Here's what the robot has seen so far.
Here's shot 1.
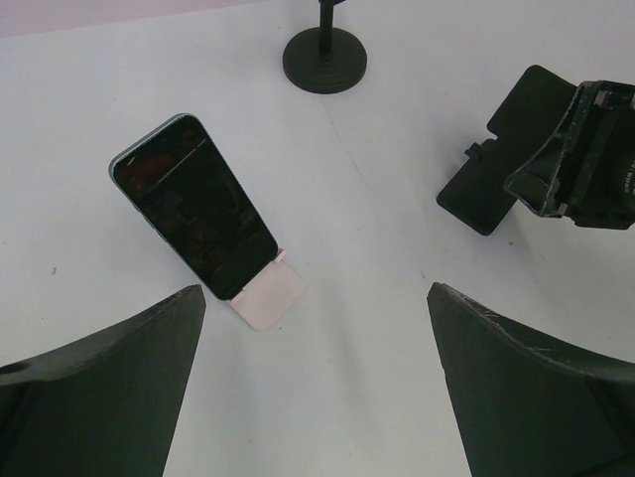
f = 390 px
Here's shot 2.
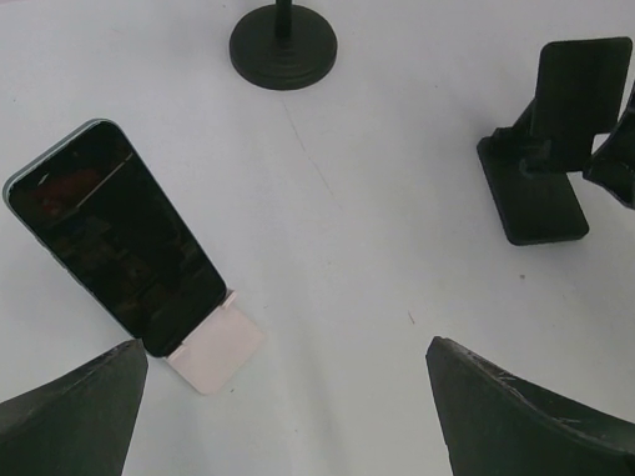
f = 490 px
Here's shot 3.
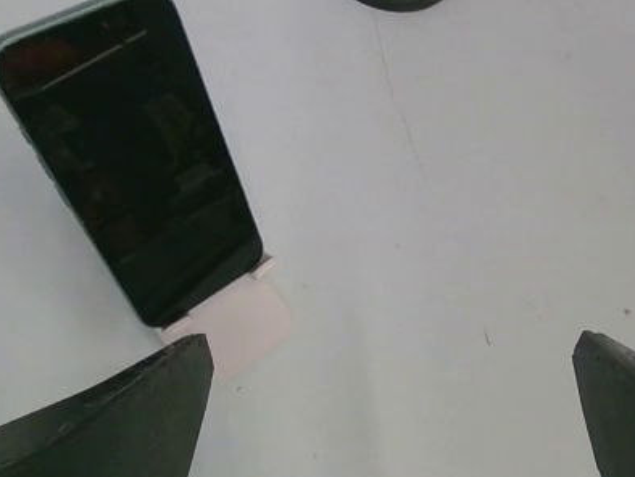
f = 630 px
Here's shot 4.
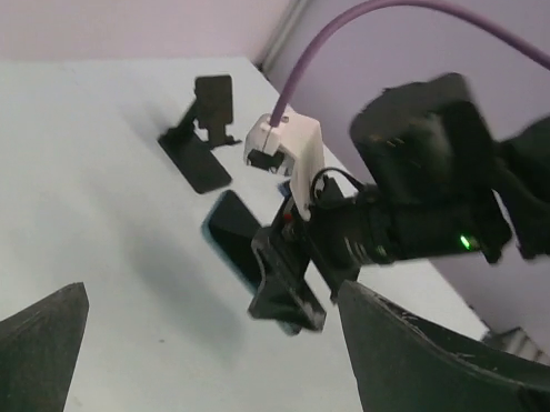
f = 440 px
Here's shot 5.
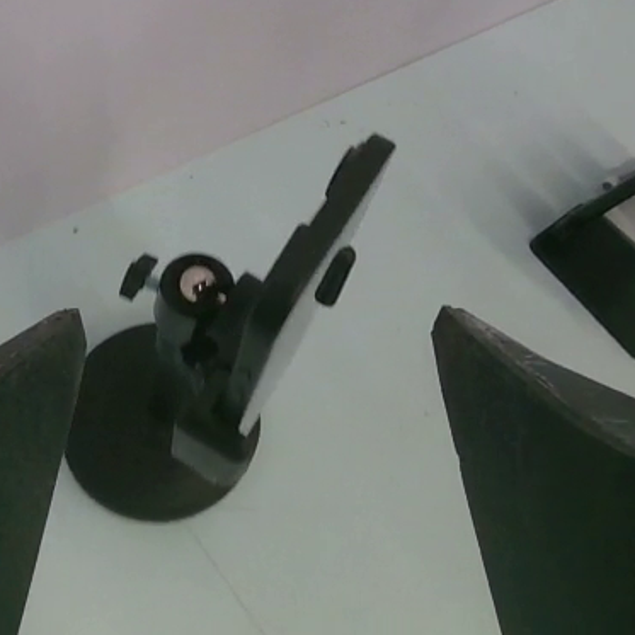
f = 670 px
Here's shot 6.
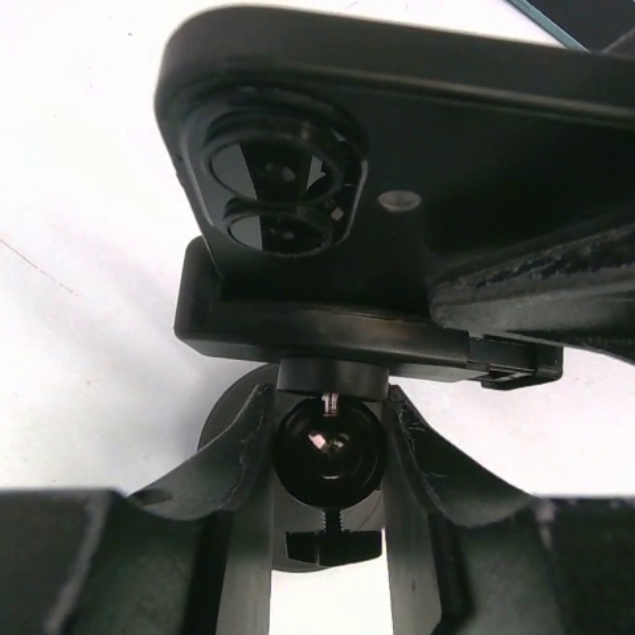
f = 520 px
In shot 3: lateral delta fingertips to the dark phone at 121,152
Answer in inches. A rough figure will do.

4 inches left

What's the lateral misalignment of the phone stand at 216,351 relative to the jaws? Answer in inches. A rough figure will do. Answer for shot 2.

2 inches left

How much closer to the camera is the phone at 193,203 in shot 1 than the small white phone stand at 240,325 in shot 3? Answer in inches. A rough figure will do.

3 inches

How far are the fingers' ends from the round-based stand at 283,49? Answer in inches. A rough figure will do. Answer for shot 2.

17 inches

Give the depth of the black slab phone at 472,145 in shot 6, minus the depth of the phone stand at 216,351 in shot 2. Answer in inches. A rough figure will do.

-12 inches

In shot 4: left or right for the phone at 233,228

Right

